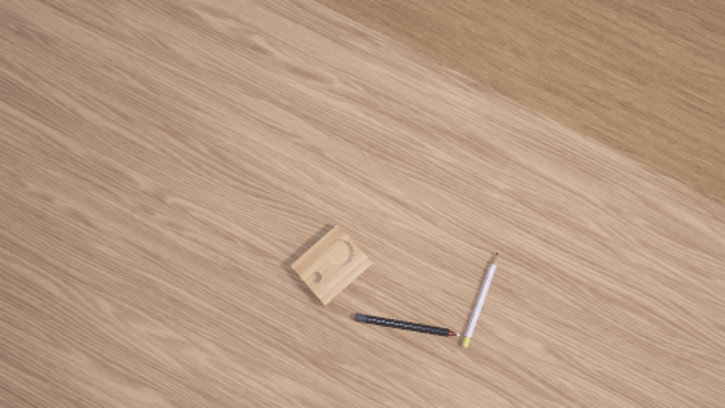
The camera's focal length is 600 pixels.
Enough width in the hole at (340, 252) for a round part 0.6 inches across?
Yes.
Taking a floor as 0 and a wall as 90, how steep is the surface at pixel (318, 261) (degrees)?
1
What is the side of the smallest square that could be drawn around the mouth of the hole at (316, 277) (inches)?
0.6
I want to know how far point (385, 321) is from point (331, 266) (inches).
3.8
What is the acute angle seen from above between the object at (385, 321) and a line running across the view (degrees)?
9
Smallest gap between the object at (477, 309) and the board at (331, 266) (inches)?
5.6
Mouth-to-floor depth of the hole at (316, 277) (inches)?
0.3
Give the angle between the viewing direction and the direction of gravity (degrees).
12
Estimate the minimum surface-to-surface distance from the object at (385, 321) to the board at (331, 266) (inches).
1.3
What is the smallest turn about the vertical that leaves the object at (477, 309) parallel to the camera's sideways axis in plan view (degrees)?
67
